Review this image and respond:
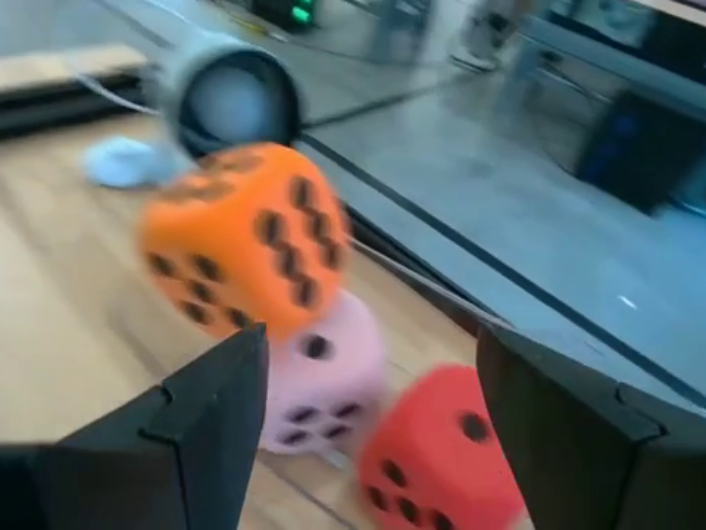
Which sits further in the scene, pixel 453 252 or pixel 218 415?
pixel 453 252

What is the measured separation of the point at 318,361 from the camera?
0.867 feet

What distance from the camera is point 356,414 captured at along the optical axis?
0.28m

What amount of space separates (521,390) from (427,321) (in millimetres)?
329

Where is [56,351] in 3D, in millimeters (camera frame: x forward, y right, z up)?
(318, -204, -59)

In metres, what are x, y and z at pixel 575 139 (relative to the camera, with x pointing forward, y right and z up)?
(2.685, 1.236, 0.699)

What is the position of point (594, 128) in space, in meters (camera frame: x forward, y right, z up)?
(2.288, 1.143, 0.644)

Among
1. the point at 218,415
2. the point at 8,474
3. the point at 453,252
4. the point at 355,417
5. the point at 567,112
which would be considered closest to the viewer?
the point at 8,474

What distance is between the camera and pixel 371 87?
2762mm

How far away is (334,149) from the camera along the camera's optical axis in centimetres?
216.7

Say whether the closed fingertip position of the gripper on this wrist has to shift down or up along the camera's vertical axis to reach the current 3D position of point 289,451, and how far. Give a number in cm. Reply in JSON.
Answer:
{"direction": "down", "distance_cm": 9.6}

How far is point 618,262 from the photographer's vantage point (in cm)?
196.6

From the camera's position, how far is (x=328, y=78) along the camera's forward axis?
2723mm

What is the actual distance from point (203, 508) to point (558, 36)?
293.0cm

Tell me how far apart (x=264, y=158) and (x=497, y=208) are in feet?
6.49

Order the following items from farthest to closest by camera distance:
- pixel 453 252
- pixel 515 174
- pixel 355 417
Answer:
pixel 515 174
pixel 453 252
pixel 355 417

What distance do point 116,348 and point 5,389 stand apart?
0.07m

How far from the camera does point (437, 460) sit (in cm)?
23.5

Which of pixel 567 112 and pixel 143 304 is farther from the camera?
pixel 567 112

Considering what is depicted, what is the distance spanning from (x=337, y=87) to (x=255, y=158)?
2611mm

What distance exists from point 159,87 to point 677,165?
239.5 centimetres

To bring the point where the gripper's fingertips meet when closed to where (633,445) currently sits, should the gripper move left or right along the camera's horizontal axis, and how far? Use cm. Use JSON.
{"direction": "right", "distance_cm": 2.9}

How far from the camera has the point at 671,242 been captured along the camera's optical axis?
2163mm

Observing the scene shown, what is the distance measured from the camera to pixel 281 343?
0.877ft

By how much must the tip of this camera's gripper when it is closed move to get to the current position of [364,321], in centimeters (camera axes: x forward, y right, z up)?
(17.9, 0.0, -1.6)

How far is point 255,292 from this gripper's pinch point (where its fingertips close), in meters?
0.12

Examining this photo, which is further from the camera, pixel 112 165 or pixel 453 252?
pixel 453 252
